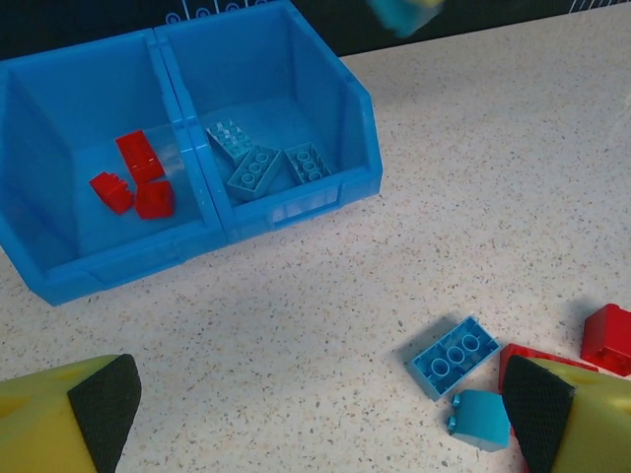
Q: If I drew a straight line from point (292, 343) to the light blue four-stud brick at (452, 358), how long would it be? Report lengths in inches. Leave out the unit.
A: 5.0
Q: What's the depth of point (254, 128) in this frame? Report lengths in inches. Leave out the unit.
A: 18.4
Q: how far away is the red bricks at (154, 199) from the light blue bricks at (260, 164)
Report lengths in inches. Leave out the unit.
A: 4.4
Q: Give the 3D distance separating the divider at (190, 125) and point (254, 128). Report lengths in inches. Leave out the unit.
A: 6.6
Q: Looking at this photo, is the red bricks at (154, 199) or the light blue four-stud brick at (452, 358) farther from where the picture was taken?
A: red bricks
